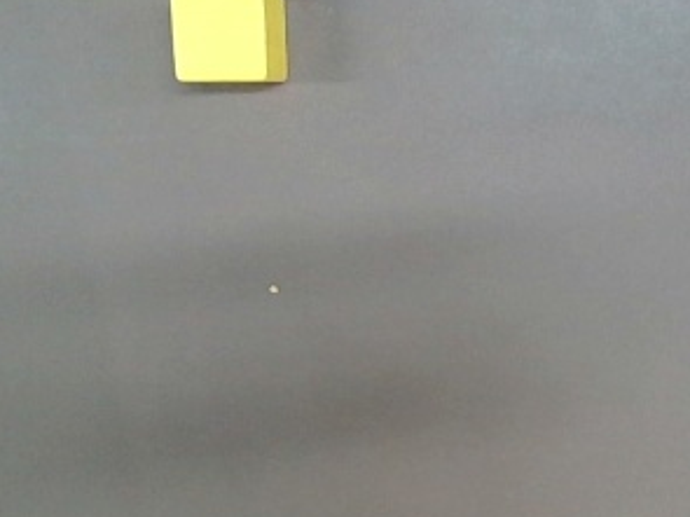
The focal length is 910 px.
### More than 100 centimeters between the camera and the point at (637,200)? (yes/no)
no

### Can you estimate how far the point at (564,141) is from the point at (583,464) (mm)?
203 millimeters

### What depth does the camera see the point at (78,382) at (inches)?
23.8 inches

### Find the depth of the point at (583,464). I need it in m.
0.553 meters

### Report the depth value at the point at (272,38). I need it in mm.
510 millimeters

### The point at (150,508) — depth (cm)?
61.2 centimeters

